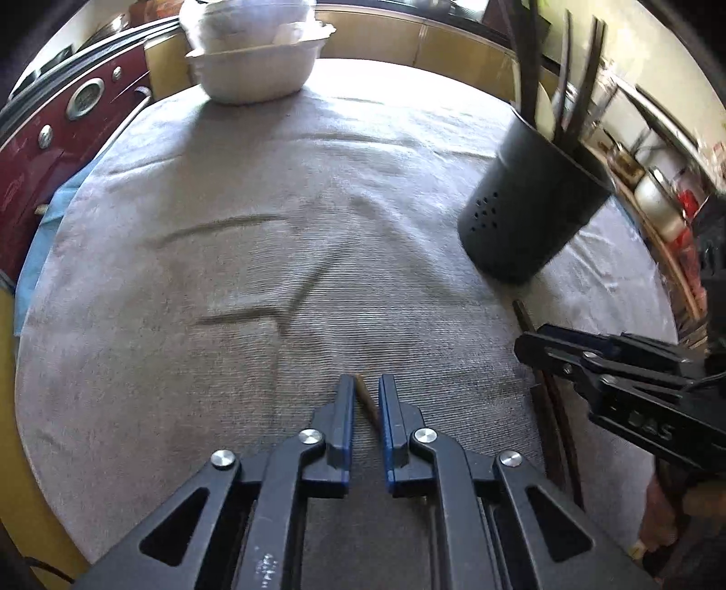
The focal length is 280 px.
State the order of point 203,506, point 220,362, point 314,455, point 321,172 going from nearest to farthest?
point 203,506
point 314,455
point 220,362
point 321,172

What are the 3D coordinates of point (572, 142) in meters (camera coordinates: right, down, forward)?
(0.142, -0.115, 0.121)

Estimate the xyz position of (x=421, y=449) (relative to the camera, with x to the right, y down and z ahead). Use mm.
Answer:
(17, 40, 74)

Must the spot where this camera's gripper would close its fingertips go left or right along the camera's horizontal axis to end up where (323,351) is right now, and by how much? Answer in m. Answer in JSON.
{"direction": "left", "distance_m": 0.019}

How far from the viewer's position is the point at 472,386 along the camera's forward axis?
0.143 meters

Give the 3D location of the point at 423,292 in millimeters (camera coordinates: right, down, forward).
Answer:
(36, -11, 164)

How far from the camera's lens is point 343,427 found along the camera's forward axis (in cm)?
8.6

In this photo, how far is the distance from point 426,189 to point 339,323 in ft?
0.458

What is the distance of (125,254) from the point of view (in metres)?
0.142

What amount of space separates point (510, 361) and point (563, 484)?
98 mm

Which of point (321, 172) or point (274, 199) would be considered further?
point (321, 172)

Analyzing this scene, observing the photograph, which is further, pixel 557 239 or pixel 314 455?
pixel 557 239

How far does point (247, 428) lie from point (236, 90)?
1.133 ft

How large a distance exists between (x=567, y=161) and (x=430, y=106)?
0.306 meters

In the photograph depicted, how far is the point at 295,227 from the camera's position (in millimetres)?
171

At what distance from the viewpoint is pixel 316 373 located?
134 mm

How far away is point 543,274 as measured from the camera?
0.634ft

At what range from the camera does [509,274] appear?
0.176 metres

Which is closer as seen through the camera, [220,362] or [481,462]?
[481,462]

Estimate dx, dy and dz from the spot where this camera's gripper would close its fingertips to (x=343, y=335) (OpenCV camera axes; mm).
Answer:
(-10, -23, 14)

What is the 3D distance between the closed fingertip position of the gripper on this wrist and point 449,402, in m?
0.049

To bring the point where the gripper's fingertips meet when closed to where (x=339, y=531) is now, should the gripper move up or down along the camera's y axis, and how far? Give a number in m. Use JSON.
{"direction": "down", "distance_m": 0.069}

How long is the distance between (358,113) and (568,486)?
398mm

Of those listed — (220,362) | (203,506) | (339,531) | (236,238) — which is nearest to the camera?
(203,506)

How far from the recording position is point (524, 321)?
16.7 cm

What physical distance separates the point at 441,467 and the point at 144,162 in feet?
1.088

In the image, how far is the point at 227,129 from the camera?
8.60 inches
